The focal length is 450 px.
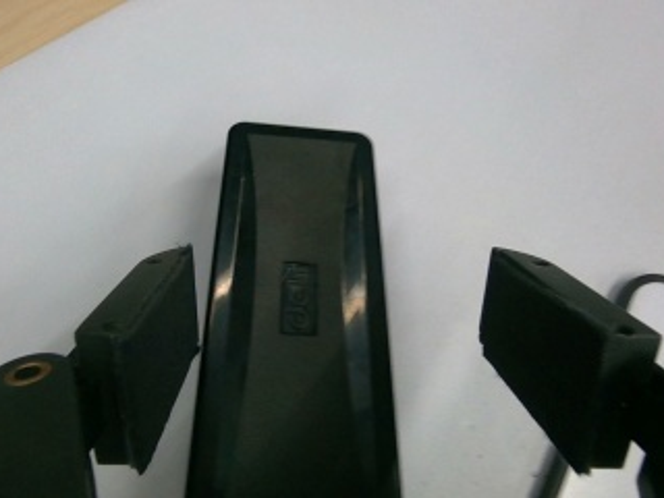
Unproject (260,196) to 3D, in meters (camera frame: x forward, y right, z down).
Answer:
(0.137, -0.022, -0.016)

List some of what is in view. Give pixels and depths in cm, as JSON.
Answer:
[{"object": "black oblong block", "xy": [303, 312], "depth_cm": 12.1}]

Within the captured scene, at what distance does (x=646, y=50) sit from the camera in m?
0.271

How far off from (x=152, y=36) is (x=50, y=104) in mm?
59

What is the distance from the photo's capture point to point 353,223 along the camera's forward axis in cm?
13.8

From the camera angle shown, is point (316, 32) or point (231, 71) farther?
point (316, 32)

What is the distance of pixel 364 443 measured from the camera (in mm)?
108

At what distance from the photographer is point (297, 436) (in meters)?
0.106

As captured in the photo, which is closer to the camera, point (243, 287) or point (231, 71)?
point (243, 287)

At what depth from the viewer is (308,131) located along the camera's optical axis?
0.503 feet

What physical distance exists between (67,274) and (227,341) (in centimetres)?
7.0

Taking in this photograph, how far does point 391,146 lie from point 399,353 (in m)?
0.092

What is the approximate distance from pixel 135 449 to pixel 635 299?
181 millimetres

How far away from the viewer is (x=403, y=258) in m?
0.172

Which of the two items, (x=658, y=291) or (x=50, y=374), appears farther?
(x=658, y=291)

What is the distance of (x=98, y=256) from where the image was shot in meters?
0.149

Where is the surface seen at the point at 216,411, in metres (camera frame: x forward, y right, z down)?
(0.105, -0.027, 0.039)

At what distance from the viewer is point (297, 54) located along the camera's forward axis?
0.217m
